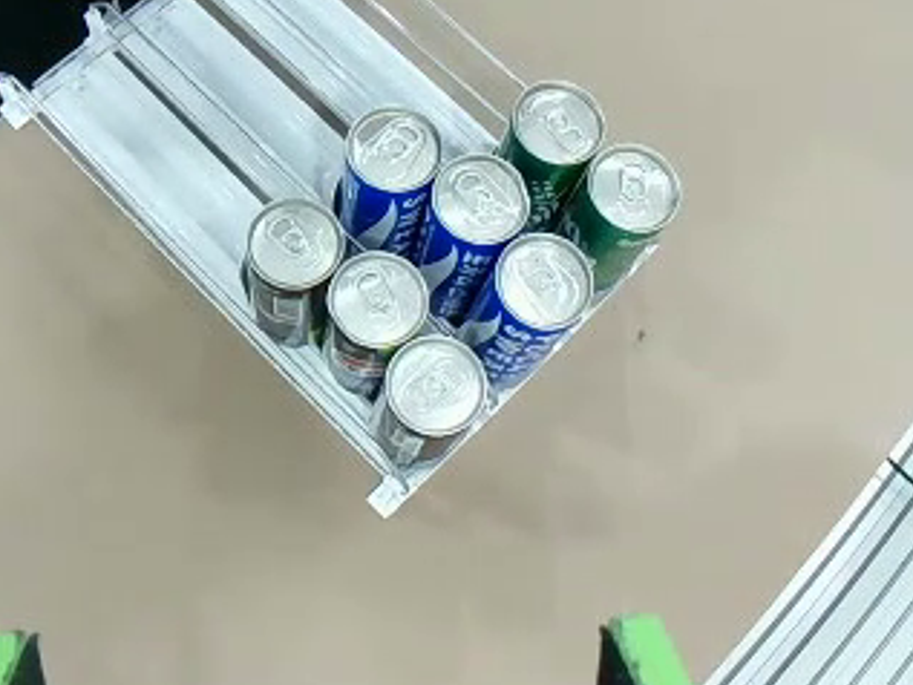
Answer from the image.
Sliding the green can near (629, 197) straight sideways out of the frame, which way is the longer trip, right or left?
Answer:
left
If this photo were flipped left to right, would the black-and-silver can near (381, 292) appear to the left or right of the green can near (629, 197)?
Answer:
right
